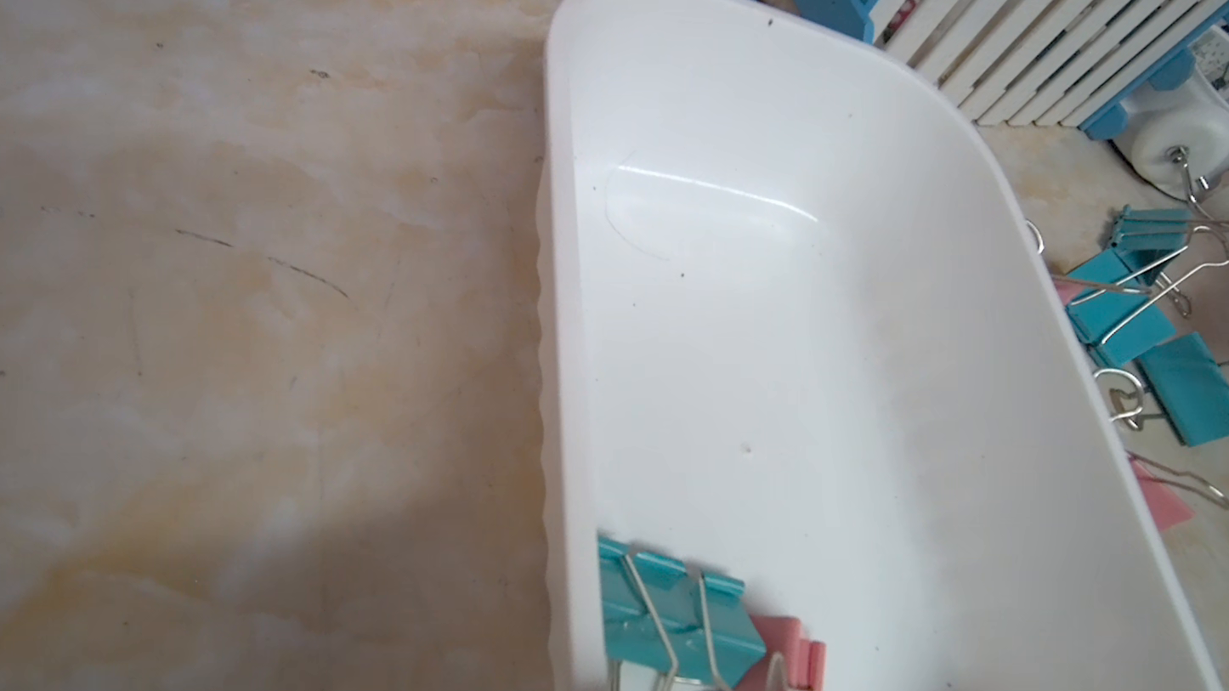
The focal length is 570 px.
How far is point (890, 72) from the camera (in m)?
0.20
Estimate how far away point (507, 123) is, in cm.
21.8
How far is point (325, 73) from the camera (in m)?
0.20
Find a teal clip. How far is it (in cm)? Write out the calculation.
Location: (669, 579)
Endpoints: (659, 671), (689, 569)
Apparent size = √((689 − 659)² + (671 − 569)²) = 106 px
True size ≈ 2.8 cm
Distance from the camera = focal length × true size / apparent size = 570 × 2.8 / 106 = 15.1 cm
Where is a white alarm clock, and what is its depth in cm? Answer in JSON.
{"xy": [1219, 119], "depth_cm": 35.1}
